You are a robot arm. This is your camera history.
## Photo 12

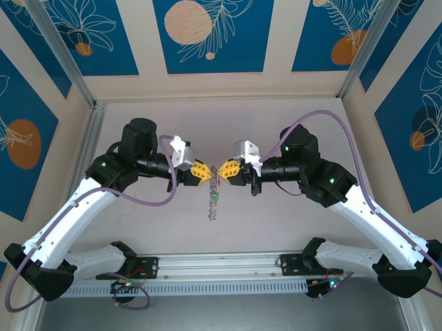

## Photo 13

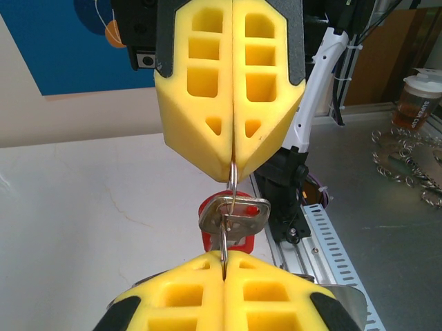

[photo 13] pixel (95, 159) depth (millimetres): 686
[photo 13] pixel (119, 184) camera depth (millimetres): 617
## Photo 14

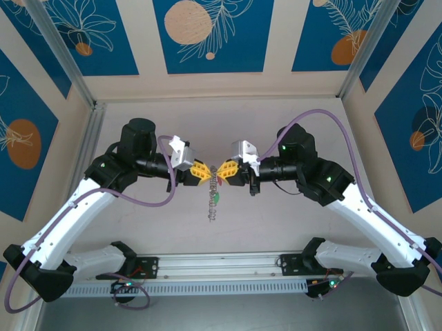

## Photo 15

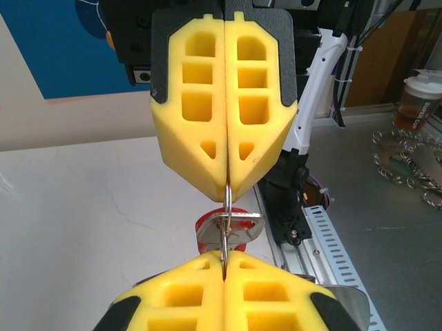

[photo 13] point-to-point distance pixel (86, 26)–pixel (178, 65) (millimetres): 646
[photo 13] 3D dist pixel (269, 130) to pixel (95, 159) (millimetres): 688
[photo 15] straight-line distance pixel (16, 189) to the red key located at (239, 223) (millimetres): 714
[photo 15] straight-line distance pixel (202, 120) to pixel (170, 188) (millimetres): 529
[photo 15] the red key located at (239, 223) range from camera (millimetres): 105
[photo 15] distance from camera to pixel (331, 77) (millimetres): 748
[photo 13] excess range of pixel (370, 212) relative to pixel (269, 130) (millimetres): 454
